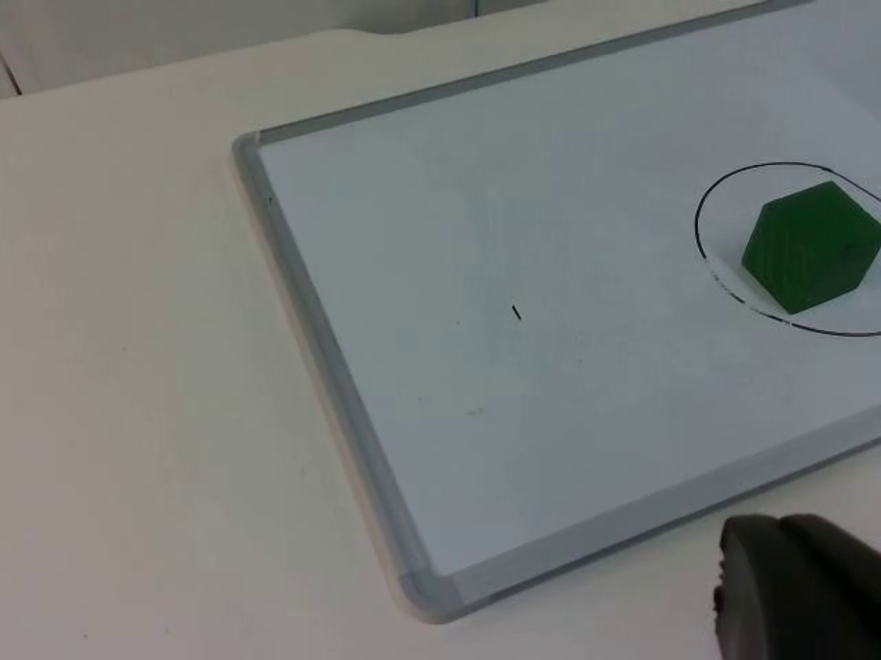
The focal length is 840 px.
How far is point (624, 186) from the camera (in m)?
0.58
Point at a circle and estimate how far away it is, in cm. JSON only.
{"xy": [723, 275], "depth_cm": 52.1}
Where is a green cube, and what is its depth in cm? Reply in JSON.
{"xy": [815, 241], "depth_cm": 47.1}
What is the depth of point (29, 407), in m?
0.47
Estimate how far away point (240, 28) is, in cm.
68.9
